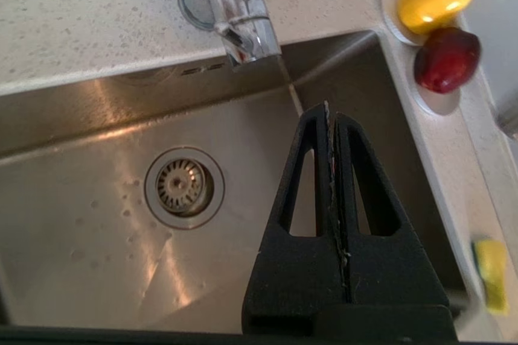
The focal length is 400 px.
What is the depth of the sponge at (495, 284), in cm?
56.8
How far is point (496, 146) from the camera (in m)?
0.581
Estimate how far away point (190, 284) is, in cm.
55.0
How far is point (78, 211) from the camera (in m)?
0.492
